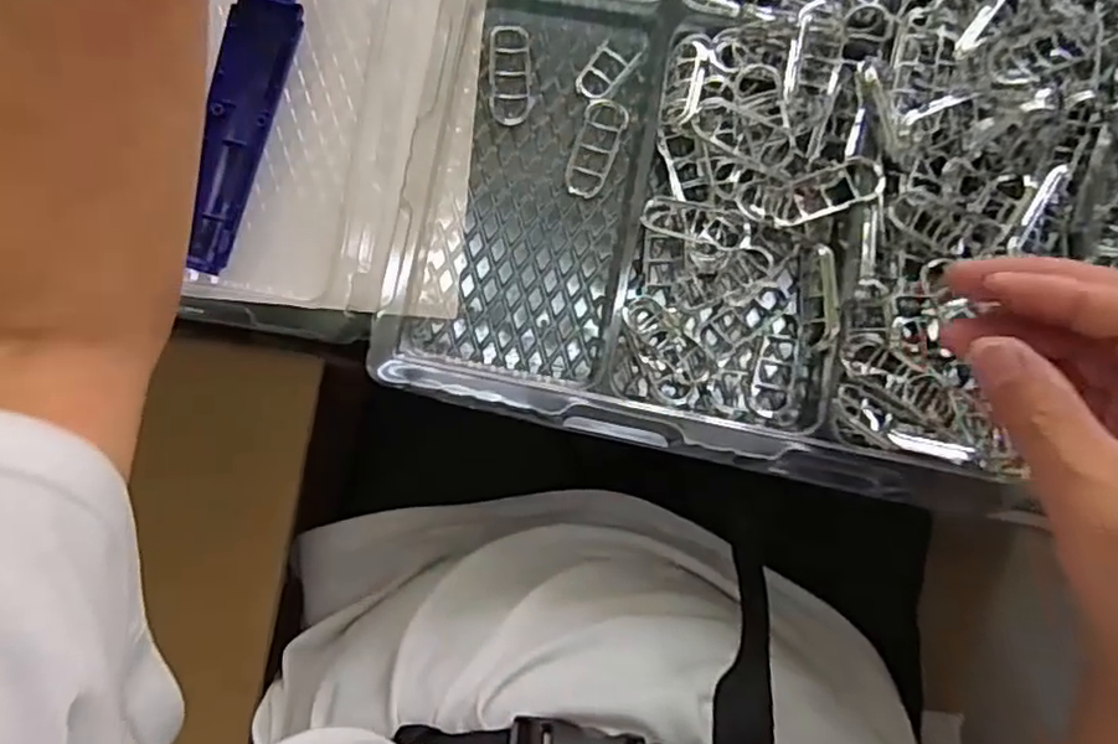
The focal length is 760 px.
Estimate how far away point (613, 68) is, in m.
0.395
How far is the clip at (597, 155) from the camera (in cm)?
39.8
